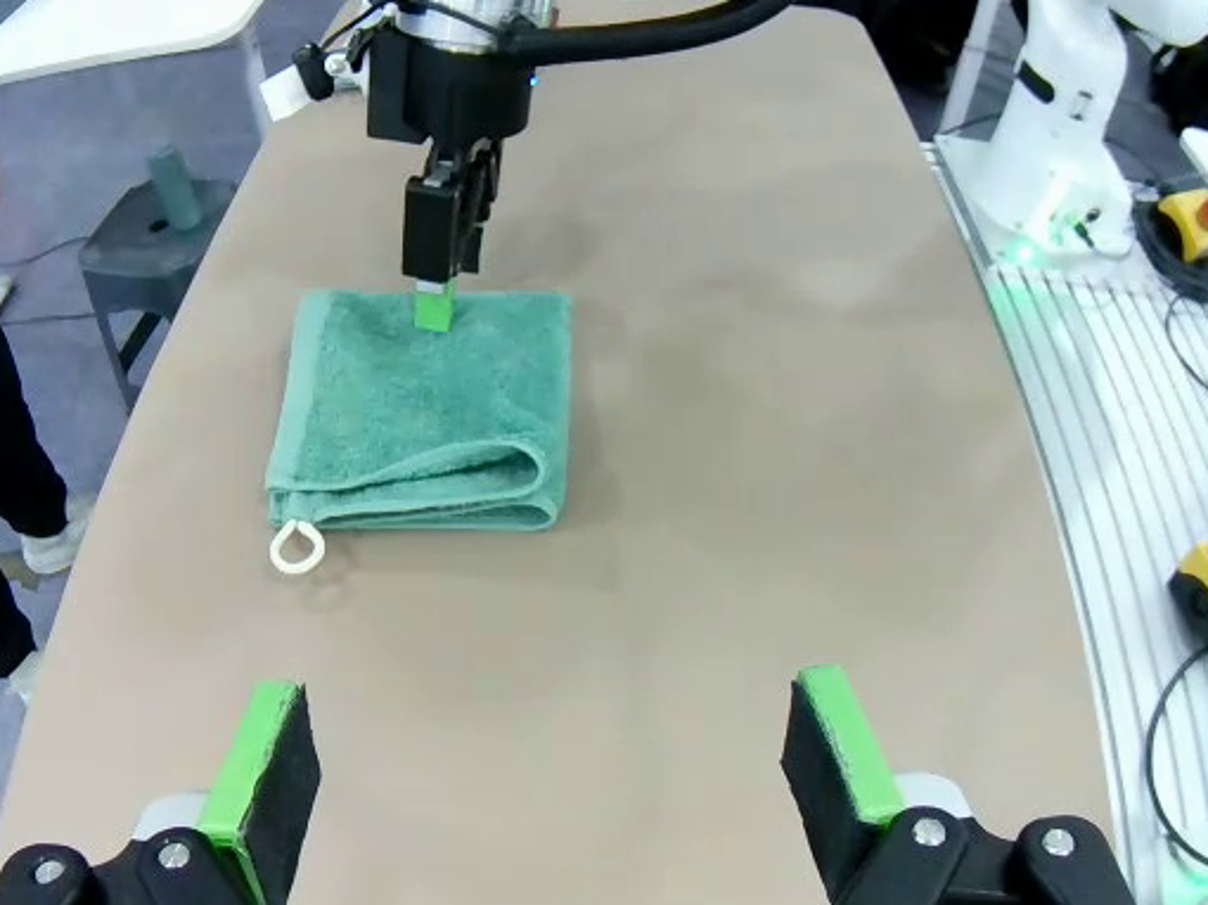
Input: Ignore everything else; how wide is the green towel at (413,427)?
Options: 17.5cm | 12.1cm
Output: 17.5cm
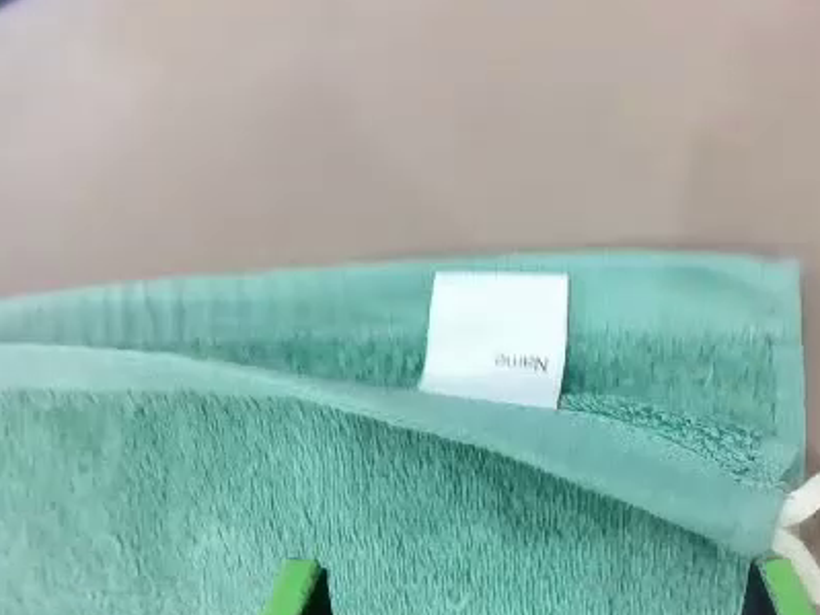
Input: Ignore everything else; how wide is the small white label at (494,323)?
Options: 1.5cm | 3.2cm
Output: 3.2cm
